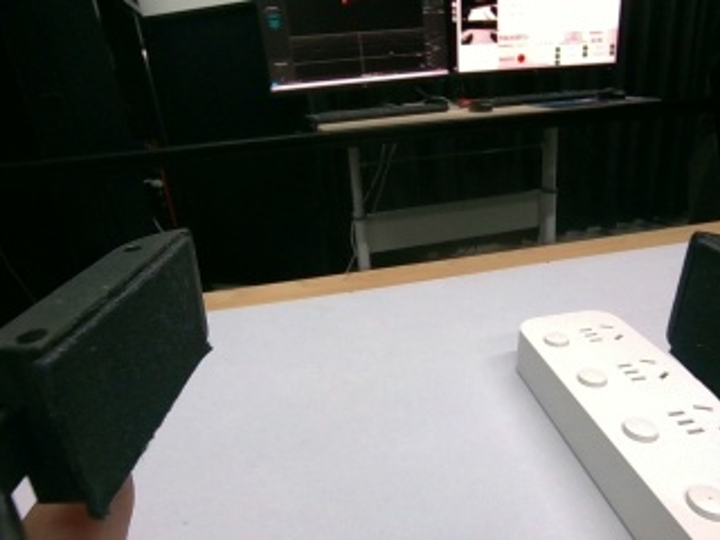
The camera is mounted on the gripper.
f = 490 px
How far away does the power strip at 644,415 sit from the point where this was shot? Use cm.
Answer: About 22.1 cm.
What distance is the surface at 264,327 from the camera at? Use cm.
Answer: About 43.0 cm.
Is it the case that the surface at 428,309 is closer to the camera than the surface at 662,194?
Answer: Yep.
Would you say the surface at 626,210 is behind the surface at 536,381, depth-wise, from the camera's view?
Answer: Yep.
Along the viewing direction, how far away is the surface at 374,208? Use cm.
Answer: About 230.9 cm.
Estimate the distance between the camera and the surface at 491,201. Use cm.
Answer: About 193.8 cm.
